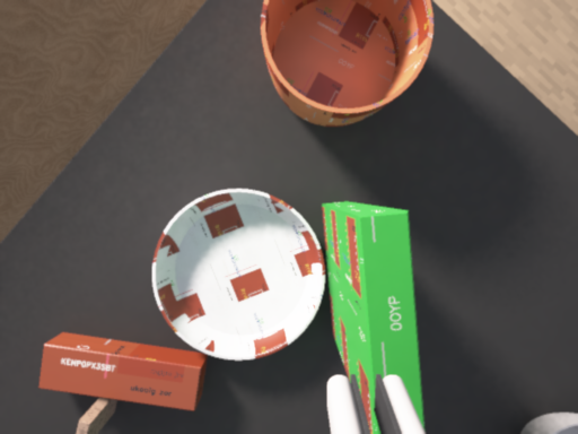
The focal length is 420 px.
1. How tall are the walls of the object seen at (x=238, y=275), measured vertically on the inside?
2.2 centimetres
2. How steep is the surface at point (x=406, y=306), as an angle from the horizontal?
0 deg
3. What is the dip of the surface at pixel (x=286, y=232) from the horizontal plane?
1 deg
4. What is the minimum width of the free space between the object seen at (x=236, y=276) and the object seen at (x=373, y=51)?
6.9 centimetres
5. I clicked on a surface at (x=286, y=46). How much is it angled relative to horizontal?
0 deg
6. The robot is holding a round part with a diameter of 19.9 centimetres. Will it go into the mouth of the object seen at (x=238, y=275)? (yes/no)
no
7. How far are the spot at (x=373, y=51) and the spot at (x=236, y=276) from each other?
22.4 centimetres
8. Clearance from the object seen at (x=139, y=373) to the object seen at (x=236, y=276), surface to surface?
1.1 centimetres
